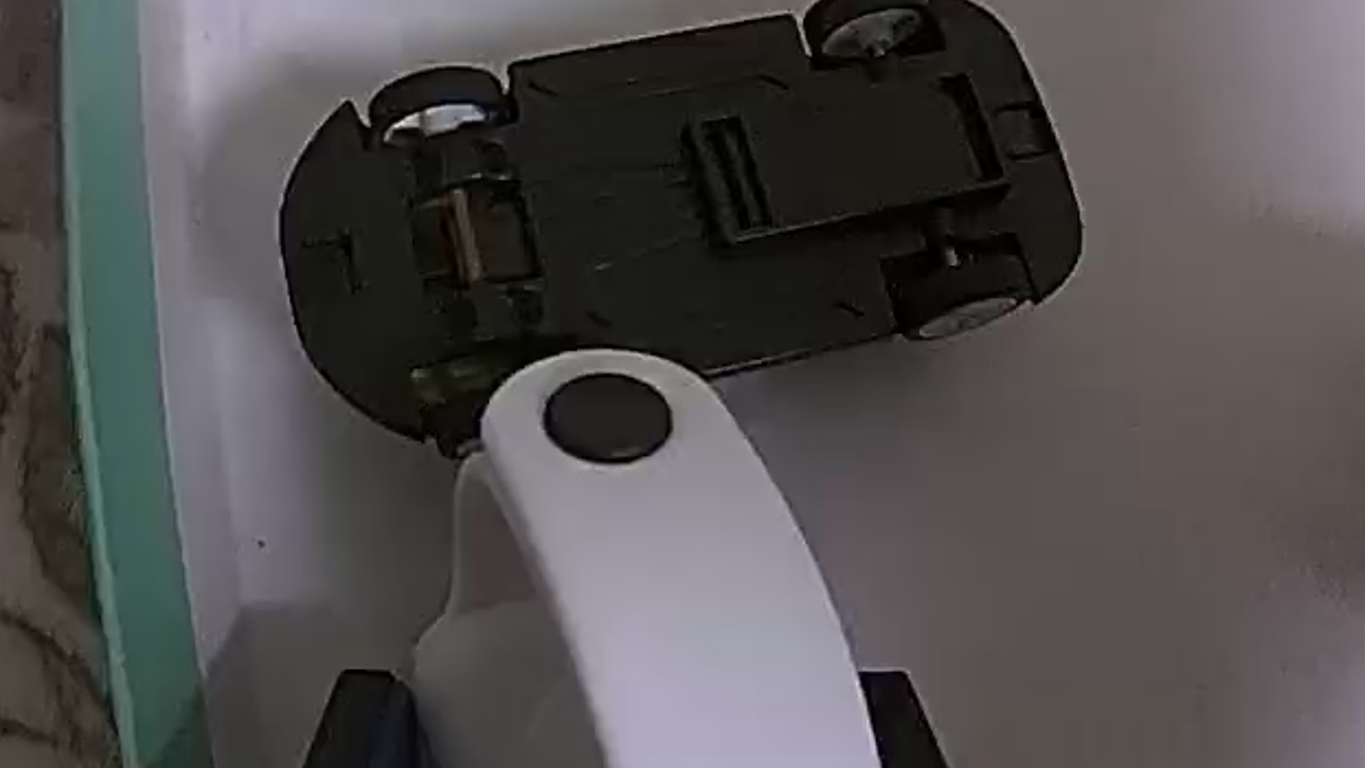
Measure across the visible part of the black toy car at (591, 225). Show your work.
Actual span ≈ 7.4 cm
Opposite edges: (291, 298), (1048, 114)
Span in the image = √((1048 − 291)² + (298 − 114)²) = 779 px
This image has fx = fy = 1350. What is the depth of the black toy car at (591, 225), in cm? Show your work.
Distance from the camera = focal length × actual span / span in the image = 1350 × 7.4 / 779 = 12.8 cm
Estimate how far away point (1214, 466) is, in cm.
14.6
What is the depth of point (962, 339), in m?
0.147
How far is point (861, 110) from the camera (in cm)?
12.2
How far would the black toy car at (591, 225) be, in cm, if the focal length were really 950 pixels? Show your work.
Distance from the camera = focal length × actual span / span in the image = 950 × 7.4 / 779 = 9.0 cm
